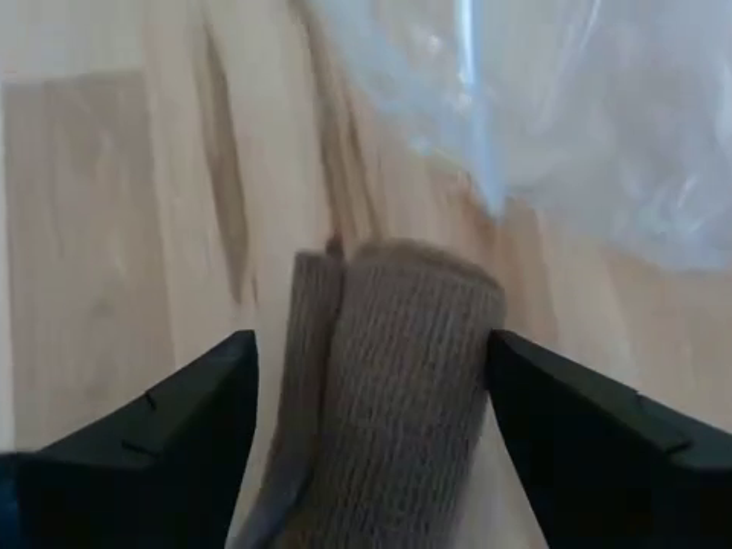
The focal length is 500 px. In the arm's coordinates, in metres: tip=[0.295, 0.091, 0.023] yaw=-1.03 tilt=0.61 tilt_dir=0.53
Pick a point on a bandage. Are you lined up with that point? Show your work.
Bandage: pixel (391, 380)
Where the gripper would land if lowered vertically: (381, 357)
Error right in the picture ~ 0.002 m
Error up in the picture ~ -0.005 m
Picture right, in the arm's axes = (cos(yaw), sin(yaw)) = (cos(-1.03), sin(-1.03)) = (0.515, -0.857)
Picture up, in the arm's axes = (-sin(yaw), cos(yaw)) = (0.857, 0.515)
Move = error right * picture right + error up * picture up = 0.002 * (0.515, -0.857) + (-0.005) * (0.857, 0.515) = (-0.003, -0.004) m
New position = tip + move = (0.295, 0.091) + (-0.003, -0.004) = (0.292, 0.087) m
Distance to move = sqrt((-0.003)**2 + (-0.004)**2) = 0.005 m
Lined up (within 0.02 m)? 0.005 < 0.02, so yes
